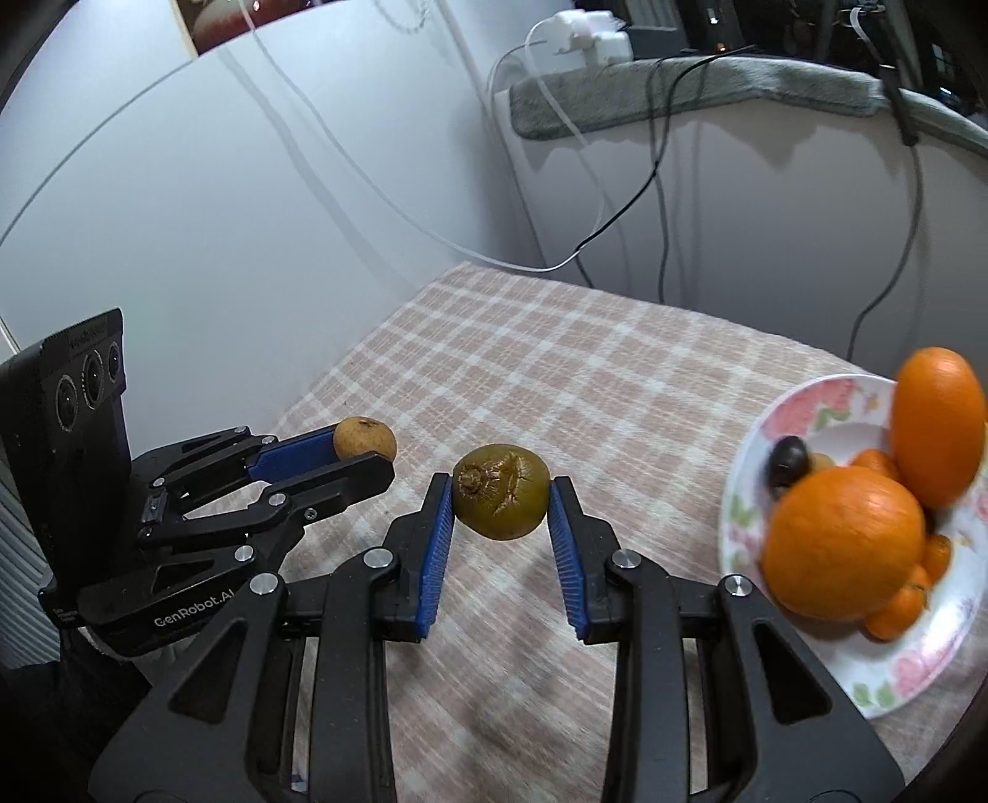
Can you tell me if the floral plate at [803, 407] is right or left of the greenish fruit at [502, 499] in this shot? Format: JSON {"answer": "right"}
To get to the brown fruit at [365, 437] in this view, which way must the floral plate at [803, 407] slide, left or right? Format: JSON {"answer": "left"}
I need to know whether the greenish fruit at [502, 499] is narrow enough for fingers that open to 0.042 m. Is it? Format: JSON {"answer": true}
